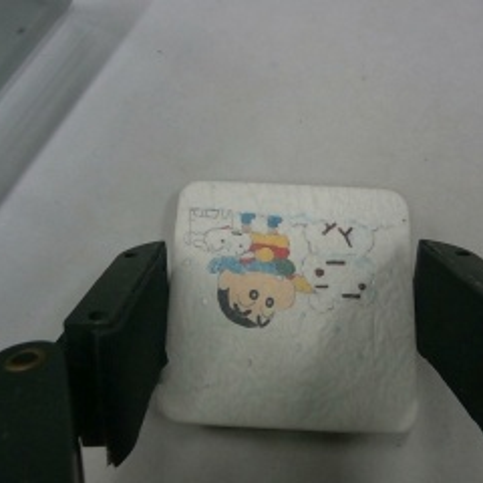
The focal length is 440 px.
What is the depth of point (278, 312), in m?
0.089
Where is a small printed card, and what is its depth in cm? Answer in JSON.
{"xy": [292, 335], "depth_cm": 8.8}
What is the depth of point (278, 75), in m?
0.130
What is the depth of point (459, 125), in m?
0.125
